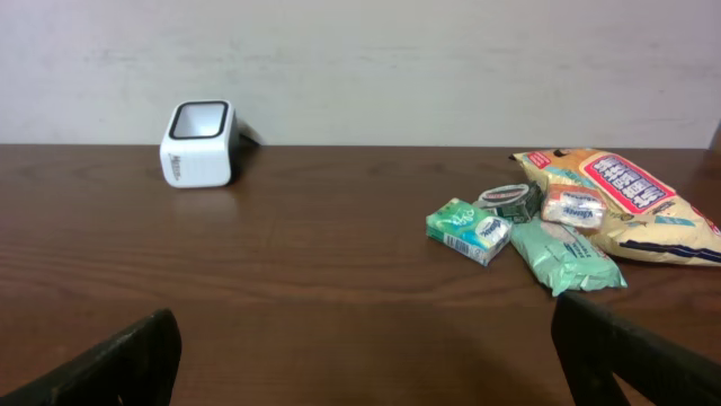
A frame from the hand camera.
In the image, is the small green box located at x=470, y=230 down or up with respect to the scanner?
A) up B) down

B) down

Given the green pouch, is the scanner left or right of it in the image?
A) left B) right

A) left

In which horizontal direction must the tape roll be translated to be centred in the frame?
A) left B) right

A) left

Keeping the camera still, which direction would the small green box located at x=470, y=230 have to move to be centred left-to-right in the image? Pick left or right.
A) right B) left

B) left

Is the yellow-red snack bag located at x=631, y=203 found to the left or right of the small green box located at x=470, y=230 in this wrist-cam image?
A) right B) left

A) right

